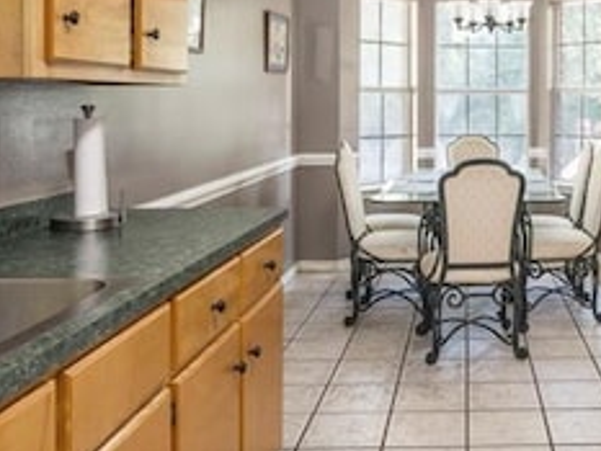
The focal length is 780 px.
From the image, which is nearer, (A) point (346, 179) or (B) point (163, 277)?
(B) point (163, 277)

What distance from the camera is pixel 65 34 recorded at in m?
1.89

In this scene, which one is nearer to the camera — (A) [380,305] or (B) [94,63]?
(B) [94,63]

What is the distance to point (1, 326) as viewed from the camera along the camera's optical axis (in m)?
1.78

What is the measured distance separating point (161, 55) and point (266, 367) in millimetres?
989

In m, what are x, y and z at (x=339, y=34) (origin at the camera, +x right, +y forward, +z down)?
(0.28, 5.58, -1.37)

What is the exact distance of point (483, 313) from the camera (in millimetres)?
4580

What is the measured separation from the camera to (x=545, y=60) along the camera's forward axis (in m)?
5.95

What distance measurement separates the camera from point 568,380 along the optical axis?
3.43 m

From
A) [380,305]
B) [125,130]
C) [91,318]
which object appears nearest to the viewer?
[91,318]

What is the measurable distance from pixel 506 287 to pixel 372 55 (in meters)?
2.65

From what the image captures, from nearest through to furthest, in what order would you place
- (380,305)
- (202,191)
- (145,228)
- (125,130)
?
(145,228)
(125,130)
(202,191)
(380,305)

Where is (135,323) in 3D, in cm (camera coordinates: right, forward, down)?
(-29, 164, 17)

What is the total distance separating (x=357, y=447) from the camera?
2969mm

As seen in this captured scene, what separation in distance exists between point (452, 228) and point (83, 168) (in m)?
1.84

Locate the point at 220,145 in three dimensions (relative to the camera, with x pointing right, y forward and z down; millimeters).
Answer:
(-376, 4132, -418)

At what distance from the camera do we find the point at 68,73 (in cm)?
194

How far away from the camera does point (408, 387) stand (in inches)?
138

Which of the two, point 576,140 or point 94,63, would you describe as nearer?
point 94,63

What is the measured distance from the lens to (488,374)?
357 centimetres

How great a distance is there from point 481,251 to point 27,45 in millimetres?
2425

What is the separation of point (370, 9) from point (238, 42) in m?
1.83

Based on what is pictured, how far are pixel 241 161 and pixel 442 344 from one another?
1.50 metres
